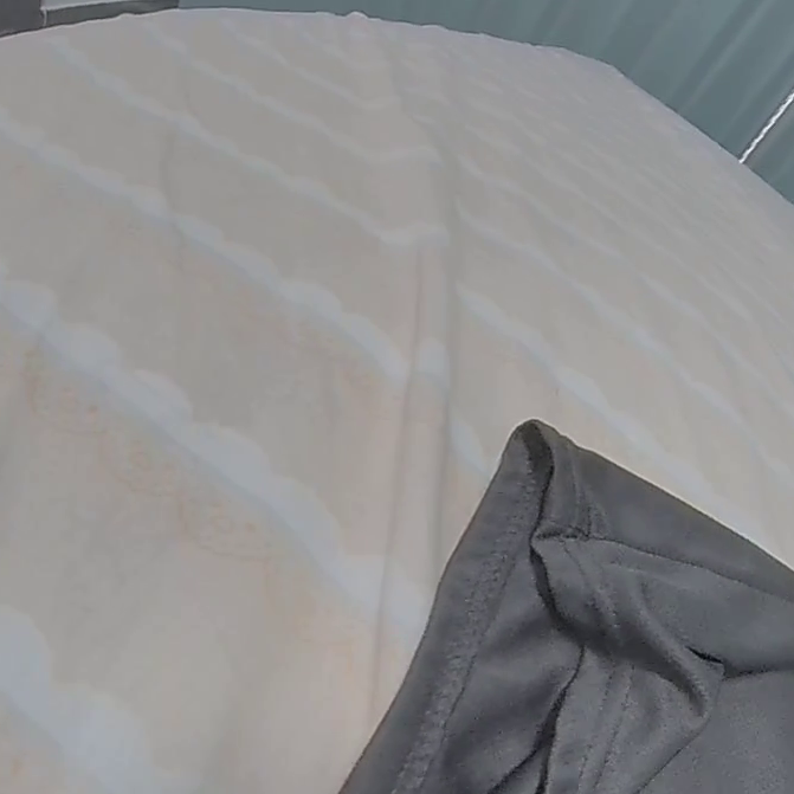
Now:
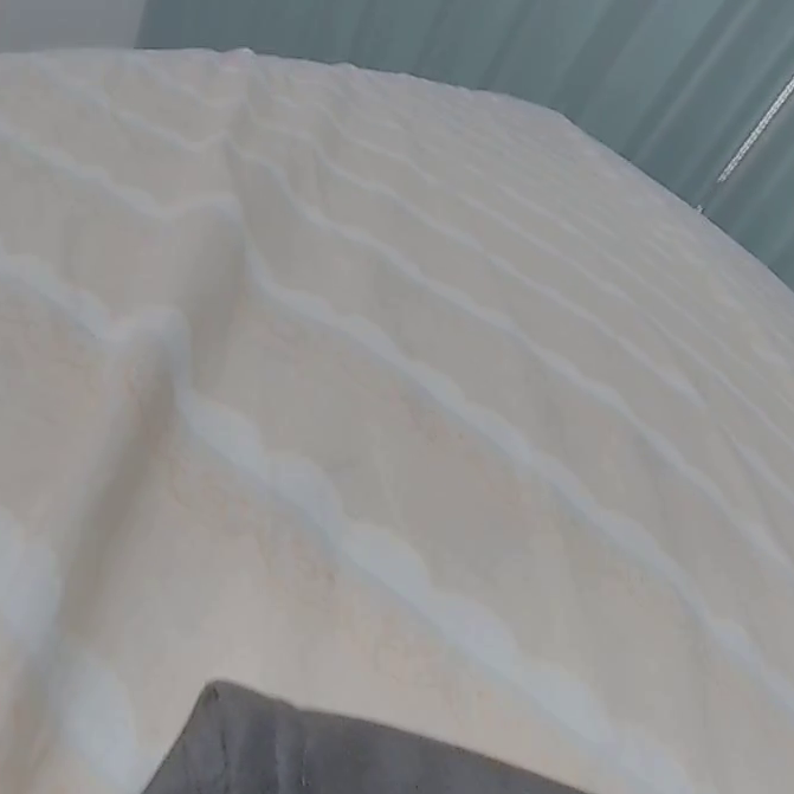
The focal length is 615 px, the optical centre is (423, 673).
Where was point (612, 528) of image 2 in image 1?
[702, 392]
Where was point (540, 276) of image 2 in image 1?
[630, 221]
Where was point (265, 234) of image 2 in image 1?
[451, 180]
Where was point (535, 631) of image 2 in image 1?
[667, 438]
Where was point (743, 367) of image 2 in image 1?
[783, 300]
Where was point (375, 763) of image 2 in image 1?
[609, 473]
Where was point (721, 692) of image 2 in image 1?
[776, 497]
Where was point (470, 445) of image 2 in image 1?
[613, 332]
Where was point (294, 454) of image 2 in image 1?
[521, 323]
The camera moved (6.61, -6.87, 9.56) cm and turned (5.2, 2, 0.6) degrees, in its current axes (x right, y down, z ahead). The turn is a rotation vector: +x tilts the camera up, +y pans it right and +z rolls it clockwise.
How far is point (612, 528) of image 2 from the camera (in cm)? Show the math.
In image 1: (702, 392)
Lens distortion: too large to triangulate
Estimated depth ≈ 20.2 cm
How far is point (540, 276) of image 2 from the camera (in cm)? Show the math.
In image 1: (630, 221)
Lens distortion: too large to triangulate
Estimated depth ≈ 30.5 cm
